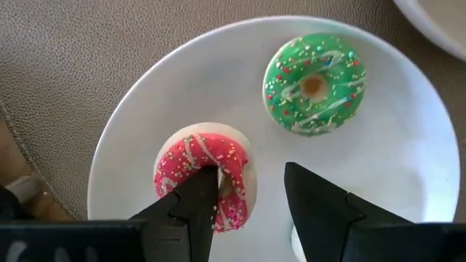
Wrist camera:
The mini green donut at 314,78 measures 5cm across.
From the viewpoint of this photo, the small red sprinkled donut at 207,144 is 10cm away.
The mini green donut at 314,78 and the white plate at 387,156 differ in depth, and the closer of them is the mini green donut.
